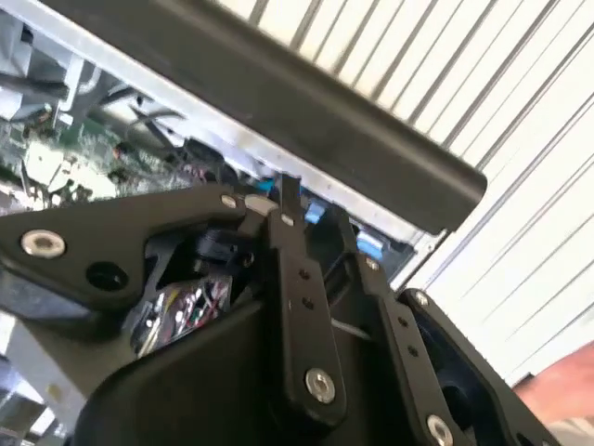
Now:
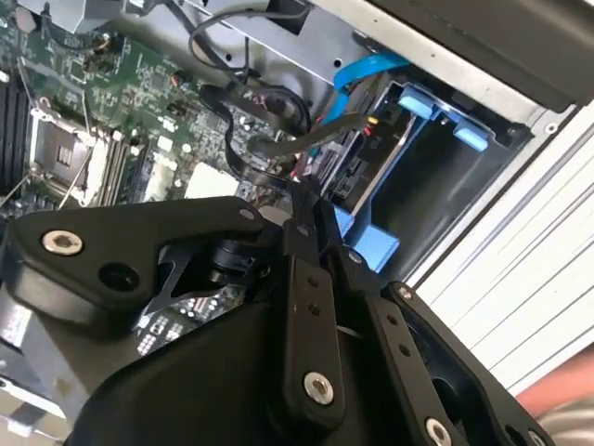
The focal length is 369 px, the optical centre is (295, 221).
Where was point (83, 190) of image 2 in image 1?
hidden
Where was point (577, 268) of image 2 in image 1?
[490, 324]
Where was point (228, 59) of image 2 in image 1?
[170, 133]
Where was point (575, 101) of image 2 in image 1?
[446, 227]
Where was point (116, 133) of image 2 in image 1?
[55, 197]
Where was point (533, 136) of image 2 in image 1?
[416, 252]
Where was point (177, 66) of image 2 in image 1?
[119, 137]
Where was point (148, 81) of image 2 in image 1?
[90, 149]
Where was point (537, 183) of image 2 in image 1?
[452, 251]
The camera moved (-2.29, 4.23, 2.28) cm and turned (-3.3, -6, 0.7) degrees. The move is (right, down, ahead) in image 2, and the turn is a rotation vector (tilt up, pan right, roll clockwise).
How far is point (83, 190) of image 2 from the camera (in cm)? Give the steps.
In image 1: hidden, so can't triangulate
Depth ≈ 39.8 cm
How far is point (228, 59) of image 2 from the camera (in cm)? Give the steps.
In image 1: (170, 133)
Lens distortion: small
With the camera's turn undone = (170, 133) rotated by (3.3, 6, -0.7) degrees = (209, 114)
Disparity in y = 114 - 59 = 55 px
Pixels from centre = 114 - 221 = -107 px
Depth = (focal length * move down - pixels from centre * move ahead) / disparity = (369 * 4.23 - (-107) * 2.28) / 55 = (1560.87 - (-243.96)) / 55 = 1804.83 / 55 = 32.8 cm
